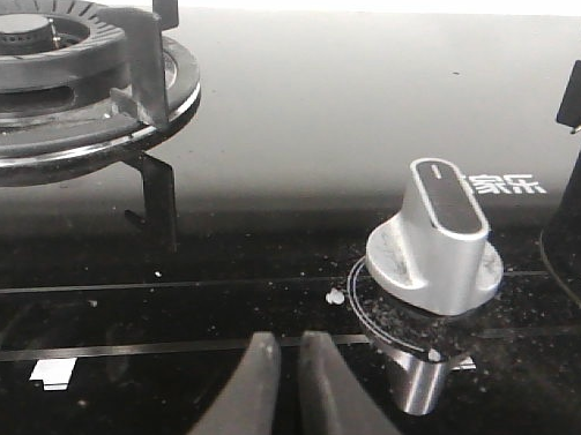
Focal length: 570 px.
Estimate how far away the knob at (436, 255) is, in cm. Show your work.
True size ~ 3.7 cm
Edges: (410, 302), (472, 194)
Size in pixels = sqrt((472 - 410)**2 + (302 - 194)**2) = 125 px
Distance from the camera = focal length * true size / size in pixels = 570 * 3.7 / 125 = 16.9 cm
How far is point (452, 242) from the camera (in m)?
0.157
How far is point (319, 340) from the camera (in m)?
0.107
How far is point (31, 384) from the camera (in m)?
0.159
